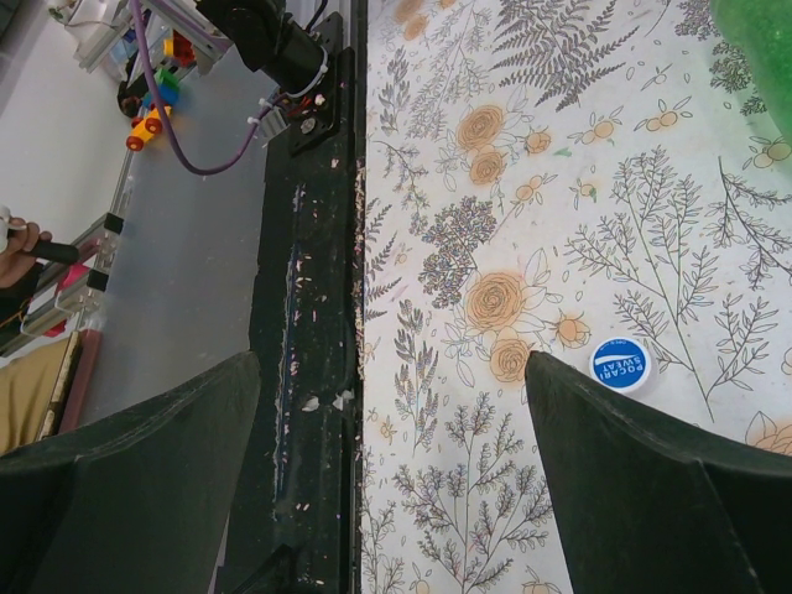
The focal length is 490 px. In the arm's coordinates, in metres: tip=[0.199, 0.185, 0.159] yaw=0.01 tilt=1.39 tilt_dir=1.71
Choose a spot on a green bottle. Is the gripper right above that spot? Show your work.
Green bottle: at (757, 25)
Spot straight below the gripper: (558, 441)
Error right in the image ≈ 0.135 m
Error up in the image ≈ 0.156 m
Image right, in the arm's axes = (cos(yaw), sin(yaw)) = (cos(0.01), sin(0.01)) = (1.000, 0.010)
Image up, in the arm's axes = (-sin(yaw), cos(yaw)) = (-0.010, 1.000)
Move = error right × image right + error up × image up = 0.135 × (1.000, 0.010) + 0.156 × (-0.010, 1.000) = (0.133, 0.157) m
Goal = tip + move = (0.199, 0.185) + (0.133, 0.157) = (0.332, 0.342) m
Distance to move = √(0.133² + 0.157²) = 0.206 m
Lined up (within 0.02 m)? 0.206 ≥ 0.02, so no
